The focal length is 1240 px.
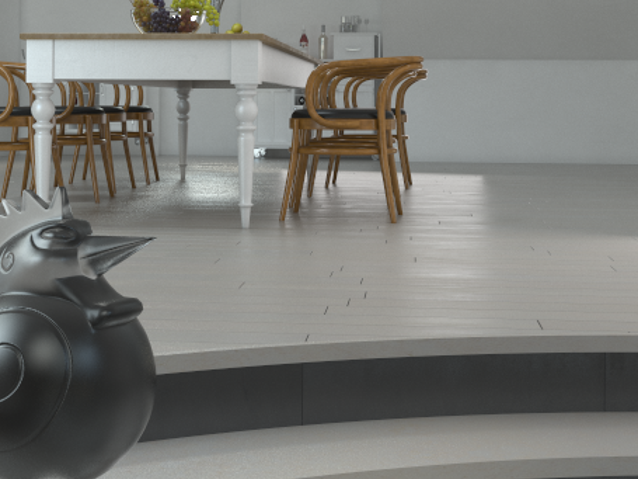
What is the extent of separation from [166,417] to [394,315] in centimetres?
72

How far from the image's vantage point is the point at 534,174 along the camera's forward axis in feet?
30.1

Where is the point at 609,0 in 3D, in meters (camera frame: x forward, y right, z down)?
(10.17, 2.39, -1.96)

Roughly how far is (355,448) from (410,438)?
0.14 metres

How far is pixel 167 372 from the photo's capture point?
2592 mm

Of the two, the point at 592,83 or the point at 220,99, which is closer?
the point at 592,83

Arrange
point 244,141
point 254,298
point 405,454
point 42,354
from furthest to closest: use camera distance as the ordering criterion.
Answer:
point 244,141
point 254,298
point 405,454
point 42,354

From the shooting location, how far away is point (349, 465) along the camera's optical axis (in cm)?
244

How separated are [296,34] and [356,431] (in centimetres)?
935

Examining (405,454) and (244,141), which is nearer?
(405,454)

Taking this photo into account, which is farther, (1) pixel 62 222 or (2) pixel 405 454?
(2) pixel 405 454

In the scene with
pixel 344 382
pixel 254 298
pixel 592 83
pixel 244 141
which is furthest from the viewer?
pixel 592 83

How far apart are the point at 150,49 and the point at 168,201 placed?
1548mm

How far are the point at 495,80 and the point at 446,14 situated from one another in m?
0.86

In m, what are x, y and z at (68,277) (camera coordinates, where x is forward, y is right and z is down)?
(1.87, -0.38, 0.06)

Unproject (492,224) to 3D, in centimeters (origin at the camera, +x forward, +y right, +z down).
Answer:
(543, 75, -7)

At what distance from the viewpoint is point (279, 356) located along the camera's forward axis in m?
2.70

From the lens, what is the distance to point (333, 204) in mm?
6388

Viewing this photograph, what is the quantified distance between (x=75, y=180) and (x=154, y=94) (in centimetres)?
392

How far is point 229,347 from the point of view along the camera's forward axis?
105 inches

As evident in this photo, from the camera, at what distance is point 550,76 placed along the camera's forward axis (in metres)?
10.9

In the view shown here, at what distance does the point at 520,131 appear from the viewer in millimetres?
10964

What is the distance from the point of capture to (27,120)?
5.60 metres
